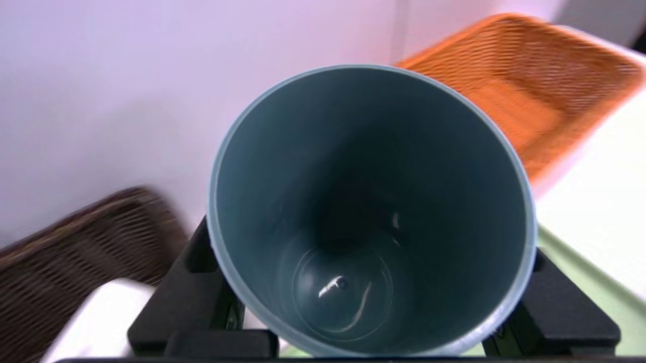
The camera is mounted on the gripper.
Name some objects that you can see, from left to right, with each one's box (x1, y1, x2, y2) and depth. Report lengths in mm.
- dark brown woven basket: [0, 188, 187, 363], 297 mm
- white object: [40, 279, 154, 363], 264 mm
- light green tray: [281, 228, 646, 357], 286 mm
- orange woven basket: [397, 14, 642, 181], 439 mm
- white object: [536, 28, 646, 300], 353 mm

